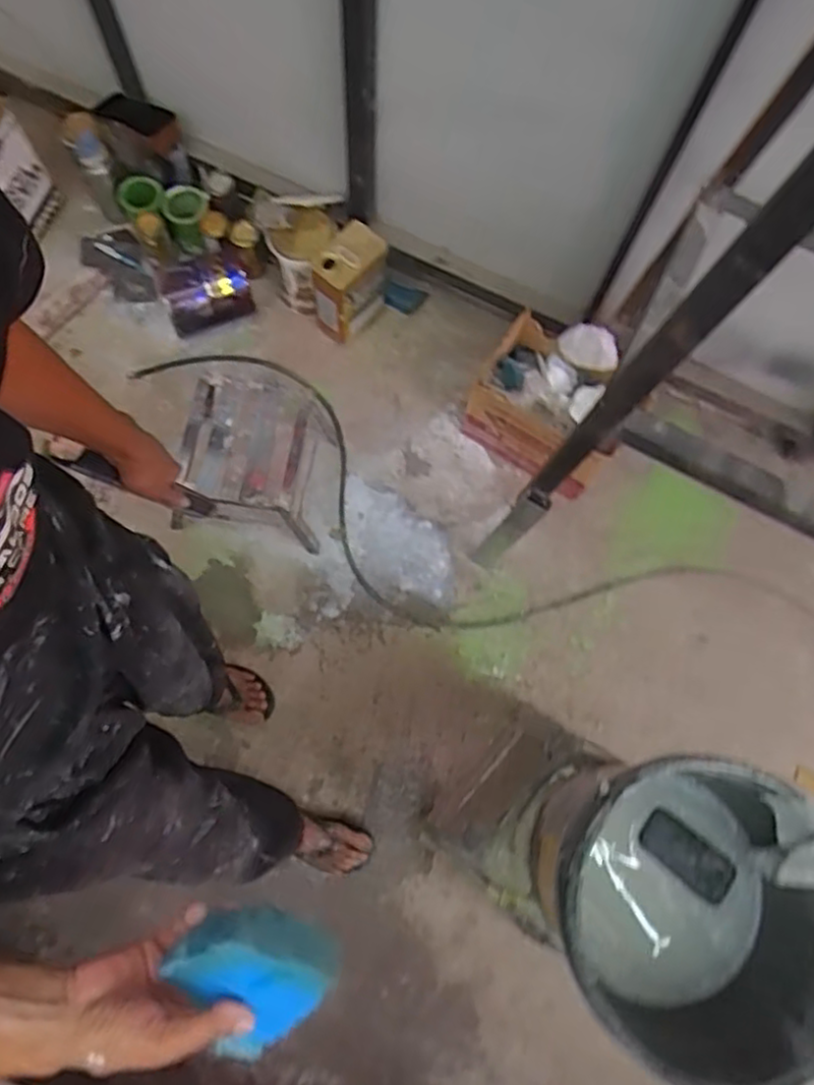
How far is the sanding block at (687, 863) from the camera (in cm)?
85.9
